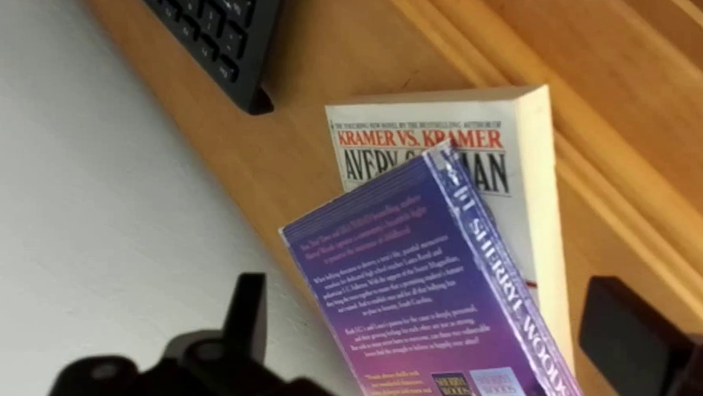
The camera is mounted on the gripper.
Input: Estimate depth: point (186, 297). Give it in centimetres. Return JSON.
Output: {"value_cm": 40.2}
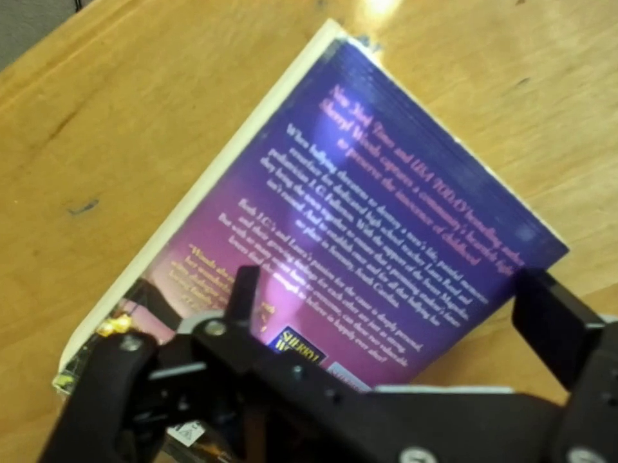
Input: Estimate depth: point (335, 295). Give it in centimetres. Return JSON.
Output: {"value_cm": 16.5}
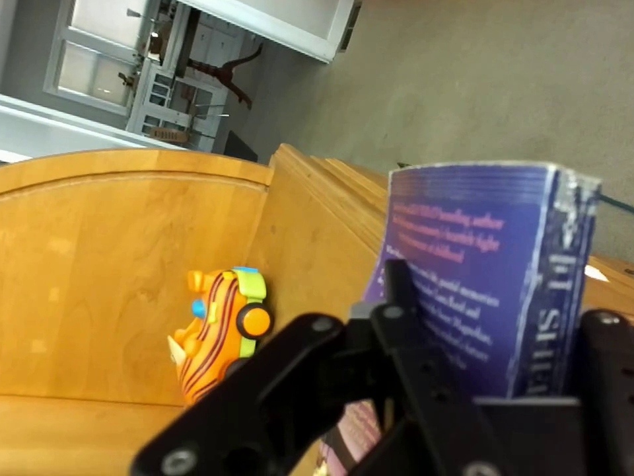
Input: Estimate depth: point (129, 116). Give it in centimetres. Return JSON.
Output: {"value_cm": 593.6}
